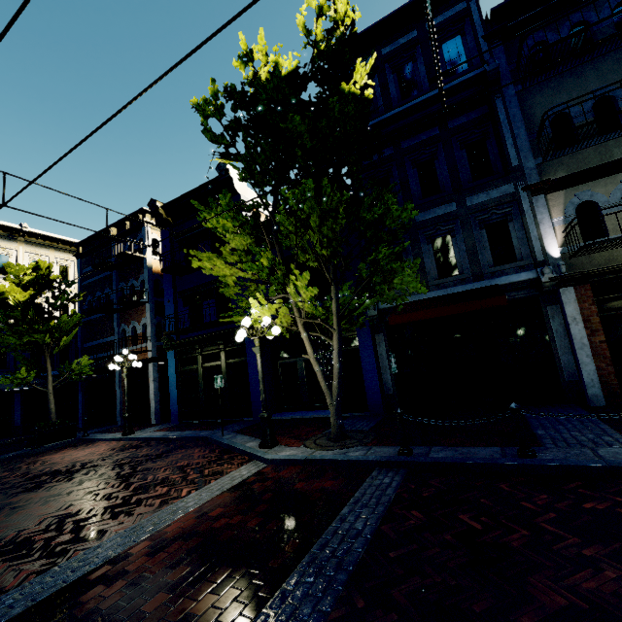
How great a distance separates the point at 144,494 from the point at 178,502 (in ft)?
4.10

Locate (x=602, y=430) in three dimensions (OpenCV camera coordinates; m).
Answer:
(5.58, 2.28, 5.96)

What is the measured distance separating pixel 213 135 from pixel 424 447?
818 cm

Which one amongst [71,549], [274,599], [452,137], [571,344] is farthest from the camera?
[452,137]

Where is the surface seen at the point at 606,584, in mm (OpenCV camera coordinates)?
(2479, 2292, 2605)

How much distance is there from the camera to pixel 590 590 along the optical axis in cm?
257

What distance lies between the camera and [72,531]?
16.5 ft

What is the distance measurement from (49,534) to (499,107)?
49.0ft

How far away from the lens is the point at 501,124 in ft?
31.6

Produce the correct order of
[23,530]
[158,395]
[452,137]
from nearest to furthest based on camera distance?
[23,530] < [452,137] < [158,395]

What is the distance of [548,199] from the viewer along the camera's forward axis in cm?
910

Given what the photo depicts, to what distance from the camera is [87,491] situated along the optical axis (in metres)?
6.95

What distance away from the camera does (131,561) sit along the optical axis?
12.8 ft

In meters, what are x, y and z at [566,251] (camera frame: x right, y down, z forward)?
(7.17, -1.68, 8.74)

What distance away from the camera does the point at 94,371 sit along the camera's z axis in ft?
62.9

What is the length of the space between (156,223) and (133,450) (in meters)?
11.3

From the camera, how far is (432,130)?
1097cm

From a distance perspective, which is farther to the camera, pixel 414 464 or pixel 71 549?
pixel 414 464

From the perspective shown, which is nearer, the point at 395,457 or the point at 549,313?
the point at 395,457

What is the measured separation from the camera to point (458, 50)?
1061 centimetres

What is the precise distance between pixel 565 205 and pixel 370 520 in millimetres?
9932

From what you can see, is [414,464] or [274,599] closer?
[274,599]

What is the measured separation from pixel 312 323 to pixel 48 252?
23432 millimetres
